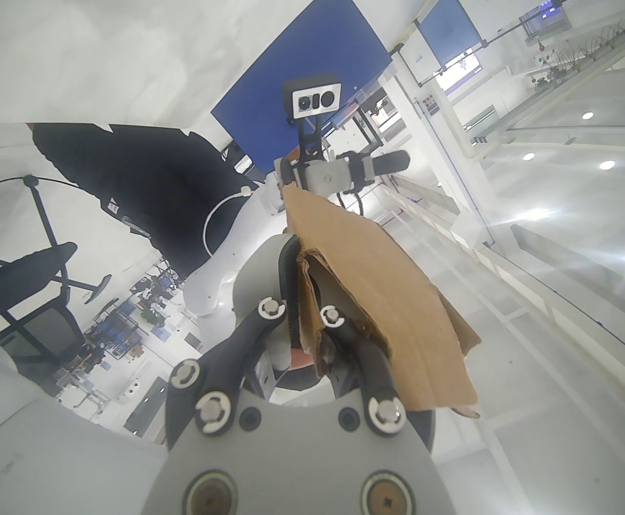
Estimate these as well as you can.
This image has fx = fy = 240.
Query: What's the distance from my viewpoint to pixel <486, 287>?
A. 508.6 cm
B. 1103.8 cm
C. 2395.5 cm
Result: A
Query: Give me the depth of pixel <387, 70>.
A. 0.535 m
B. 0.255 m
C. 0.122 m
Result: A
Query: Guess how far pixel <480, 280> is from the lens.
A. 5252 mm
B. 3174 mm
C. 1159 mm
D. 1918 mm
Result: A
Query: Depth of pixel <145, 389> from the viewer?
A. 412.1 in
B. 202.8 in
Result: B
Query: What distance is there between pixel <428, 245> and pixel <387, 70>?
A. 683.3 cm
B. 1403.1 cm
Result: A
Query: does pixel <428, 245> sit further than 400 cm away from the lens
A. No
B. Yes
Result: B
